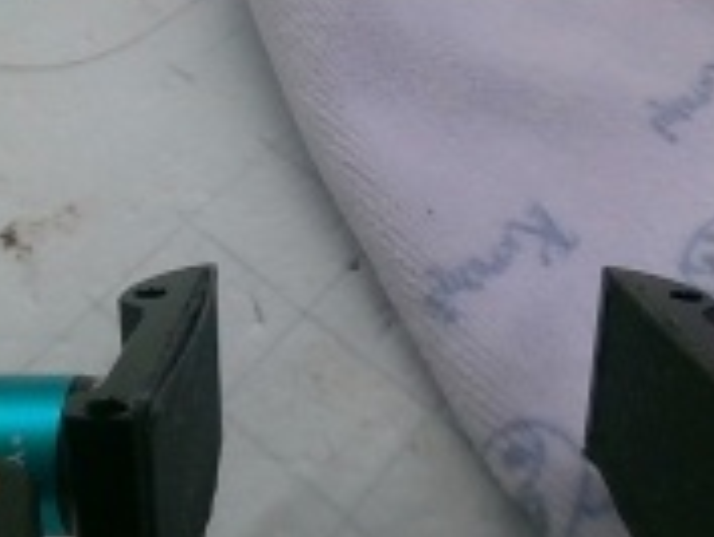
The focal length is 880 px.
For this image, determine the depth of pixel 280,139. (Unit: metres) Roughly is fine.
0.14 m

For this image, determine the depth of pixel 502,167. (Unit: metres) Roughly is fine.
0.13 m

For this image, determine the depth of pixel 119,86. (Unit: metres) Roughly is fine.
0.15 m

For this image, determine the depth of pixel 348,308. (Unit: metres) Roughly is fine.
0.13 m

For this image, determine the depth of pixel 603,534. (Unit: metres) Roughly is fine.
0.11 m

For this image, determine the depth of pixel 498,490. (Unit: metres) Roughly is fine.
0.11 m

